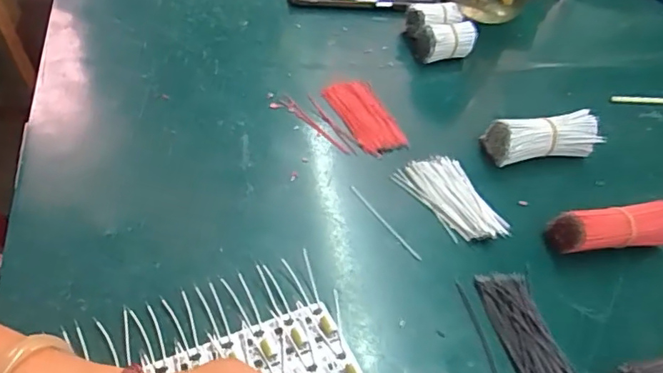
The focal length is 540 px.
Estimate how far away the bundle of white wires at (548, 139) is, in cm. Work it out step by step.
Edges: (480, 145), (599, 131)
Actual size ≈ 10.3 cm
Size in pixels = √((599 - 480)² + (145 - 131)²) = 120 px
Depth = focal length · actual size / size in pixels = 540 · 10.3 / 120 = 46.4 cm
